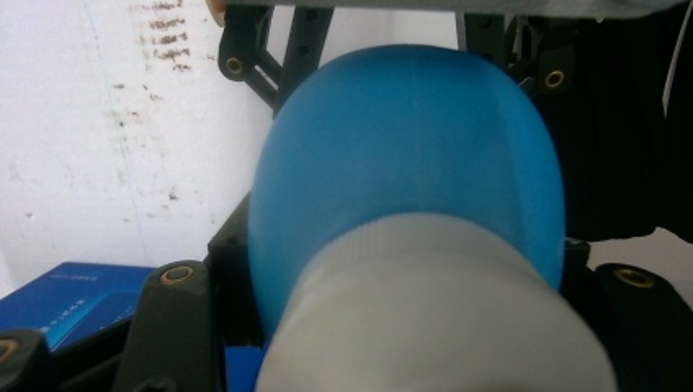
**Which of the point at (x=330, y=216) and the point at (x=600, y=164) is the camera farther from? Reply in plain English.**
It's the point at (x=600, y=164).

**Can you see whether the point at (x=384, y=227) or the point at (x=270, y=218) is farther from the camera? Reply in plain English.**
The point at (x=270, y=218) is the more distant one.

**The point at (x=273, y=100) is how far from the camera? Reply in plain English.**
Approximately 12.0 centimetres.

